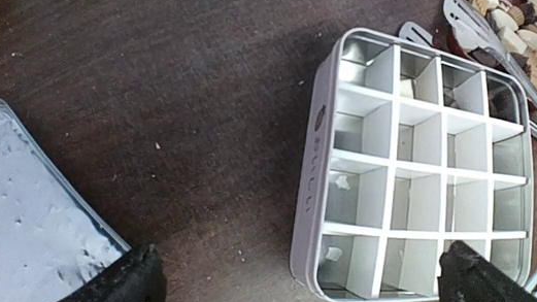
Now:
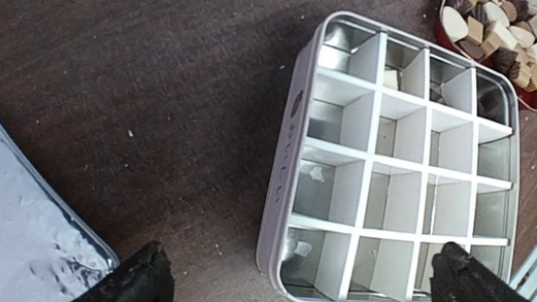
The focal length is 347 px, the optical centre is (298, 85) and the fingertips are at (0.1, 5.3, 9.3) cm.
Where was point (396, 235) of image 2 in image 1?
[420, 234]
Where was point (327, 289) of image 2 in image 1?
[359, 289]
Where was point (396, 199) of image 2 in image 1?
[418, 201]
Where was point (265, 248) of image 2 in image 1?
[300, 254]
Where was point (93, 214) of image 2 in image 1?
[121, 222]
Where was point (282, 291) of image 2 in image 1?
[320, 294]
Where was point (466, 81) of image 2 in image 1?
[477, 84]
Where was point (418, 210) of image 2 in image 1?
[440, 210]
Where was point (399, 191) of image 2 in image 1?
[420, 193]
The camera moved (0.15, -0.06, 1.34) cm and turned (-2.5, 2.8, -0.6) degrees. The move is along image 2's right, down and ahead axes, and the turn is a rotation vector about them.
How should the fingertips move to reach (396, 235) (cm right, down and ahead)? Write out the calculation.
Match in image 1: (420, 234)
Lens distortion: too large to triangulate
Depth by eye ~ 19.4 cm
Right of the camera ~ 6.0 cm
Down from the camera ~ 9.2 cm
Offset = (right, down, depth) - fingertips = (6.0, 9.2, 19.4) - (0.1, 5.3, 9.3) = (5.9, 3.9, 10.1) cm
Between the fingers? no
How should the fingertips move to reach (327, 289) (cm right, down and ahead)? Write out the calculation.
Match in image 1: (359, 289)
Lens distortion: too large to triangulate
Depth by eye ~ 18.5 cm
Right of the camera ~ 1.7 cm
Down from the camera ~ 12.3 cm
Offset = (right, down, depth) - fingertips = (1.7, 12.3, 18.5) - (0.1, 5.3, 9.3) = (1.6, 7.0, 9.2) cm
Between the fingers? no
